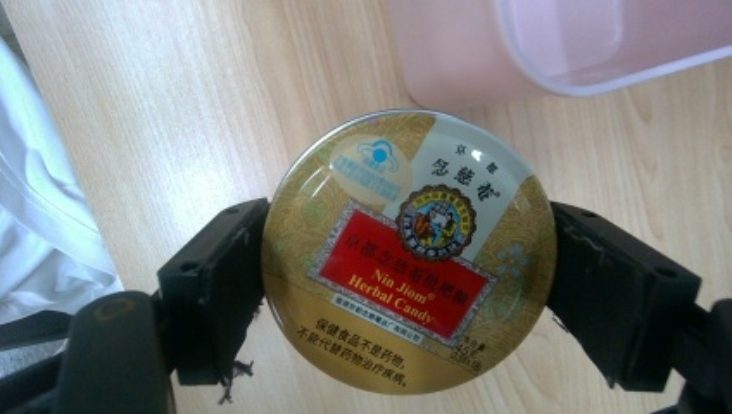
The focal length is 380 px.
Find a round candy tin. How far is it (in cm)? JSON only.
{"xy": [410, 245], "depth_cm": 8.2}
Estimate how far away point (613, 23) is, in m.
0.23
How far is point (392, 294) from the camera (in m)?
0.08
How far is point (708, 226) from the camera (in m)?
0.27
